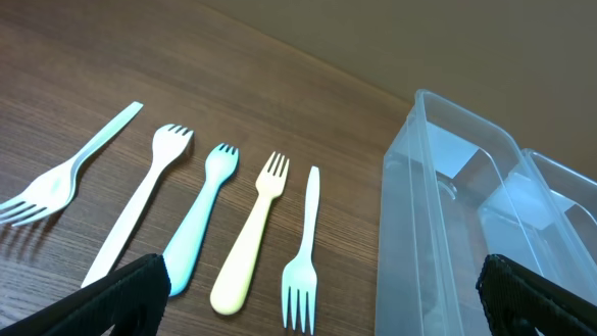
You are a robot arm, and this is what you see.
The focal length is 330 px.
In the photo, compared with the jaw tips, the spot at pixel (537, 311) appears lower.
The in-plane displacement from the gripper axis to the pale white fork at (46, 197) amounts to 18.3 cm to the left and 4.9 cm down.
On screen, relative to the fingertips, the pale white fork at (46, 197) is higher.
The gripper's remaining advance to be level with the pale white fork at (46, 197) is 10.9 cm.
